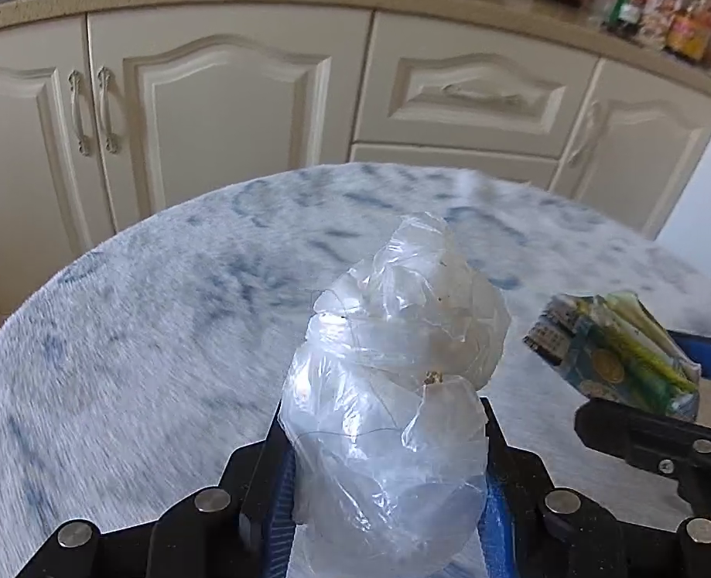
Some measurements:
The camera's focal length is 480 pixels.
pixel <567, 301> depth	162 millimeters
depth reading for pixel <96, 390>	189 millimeters
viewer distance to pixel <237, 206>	296 millimeters
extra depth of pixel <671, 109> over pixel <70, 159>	129 millimeters
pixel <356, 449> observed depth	98 millimeters
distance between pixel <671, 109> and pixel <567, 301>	892 millimeters
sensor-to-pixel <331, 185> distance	327 millimeters
